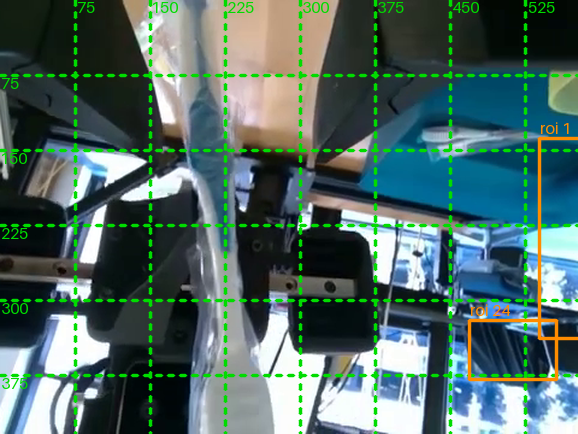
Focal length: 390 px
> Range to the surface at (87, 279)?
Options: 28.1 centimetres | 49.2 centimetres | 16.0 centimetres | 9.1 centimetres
16.0 centimetres
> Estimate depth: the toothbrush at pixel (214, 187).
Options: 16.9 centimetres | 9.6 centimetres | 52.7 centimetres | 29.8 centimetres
9.6 centimetres
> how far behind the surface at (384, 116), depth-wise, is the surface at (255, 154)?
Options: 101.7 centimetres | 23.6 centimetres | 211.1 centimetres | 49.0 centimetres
49.0 centimetres
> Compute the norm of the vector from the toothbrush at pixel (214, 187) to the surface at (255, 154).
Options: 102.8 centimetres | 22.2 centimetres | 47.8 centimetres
47.8 centimetres
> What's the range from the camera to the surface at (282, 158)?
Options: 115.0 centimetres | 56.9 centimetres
56.9 centimetres
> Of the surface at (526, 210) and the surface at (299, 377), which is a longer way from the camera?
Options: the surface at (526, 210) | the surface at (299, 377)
the surface at (299, 377)
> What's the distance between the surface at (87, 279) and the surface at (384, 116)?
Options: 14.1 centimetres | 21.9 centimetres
14.1 centimetres
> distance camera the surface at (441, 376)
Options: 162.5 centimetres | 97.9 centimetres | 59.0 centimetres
97.9 centimetres
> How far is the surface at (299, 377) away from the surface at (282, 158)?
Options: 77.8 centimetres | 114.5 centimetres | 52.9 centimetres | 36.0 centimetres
52.9 centimetres
